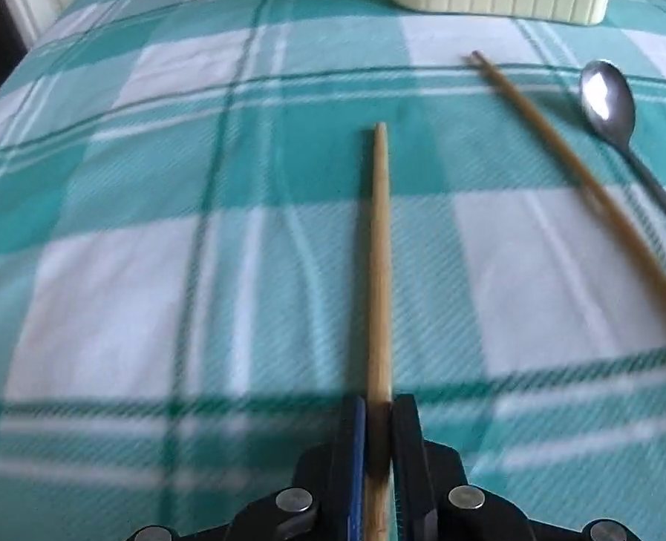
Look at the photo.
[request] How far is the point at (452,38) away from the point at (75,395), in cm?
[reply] Roughly 26.9 cm.
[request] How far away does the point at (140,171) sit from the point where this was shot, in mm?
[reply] Its depth is about 200 mm.
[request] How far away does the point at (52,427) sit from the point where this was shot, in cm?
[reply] About 13.1 cm.
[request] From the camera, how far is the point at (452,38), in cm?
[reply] 24.8 cm from the camera.
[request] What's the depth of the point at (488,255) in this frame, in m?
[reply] Estimated at 0.154 m.
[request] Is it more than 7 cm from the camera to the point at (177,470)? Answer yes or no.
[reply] yes
